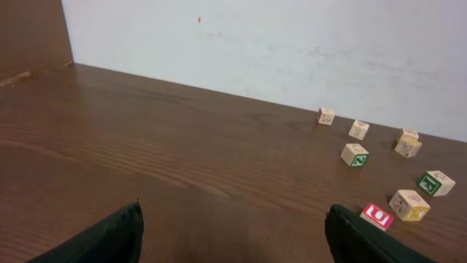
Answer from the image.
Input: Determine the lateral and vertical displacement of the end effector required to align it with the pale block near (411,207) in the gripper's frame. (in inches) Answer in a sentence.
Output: It's 9.3 inches to the right and 6.3 inches down in the gripper's frame.
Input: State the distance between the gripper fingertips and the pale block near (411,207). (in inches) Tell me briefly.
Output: roughly 13.1 inches
